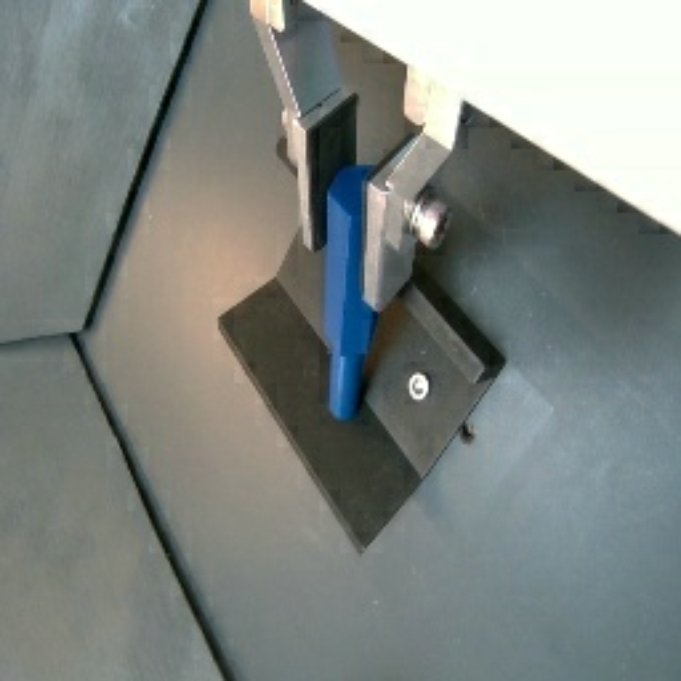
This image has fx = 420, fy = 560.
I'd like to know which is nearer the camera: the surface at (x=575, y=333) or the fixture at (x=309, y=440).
the surface at (x=575, y=333)
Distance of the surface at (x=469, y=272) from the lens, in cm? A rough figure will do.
20 centimeters
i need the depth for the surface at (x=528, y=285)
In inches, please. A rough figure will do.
7 inches
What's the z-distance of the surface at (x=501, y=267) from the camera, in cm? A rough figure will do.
19 centimeters
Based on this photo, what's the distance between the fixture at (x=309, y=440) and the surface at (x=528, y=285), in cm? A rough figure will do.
11 centimeters
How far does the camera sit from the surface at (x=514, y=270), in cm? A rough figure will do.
19 centimeters
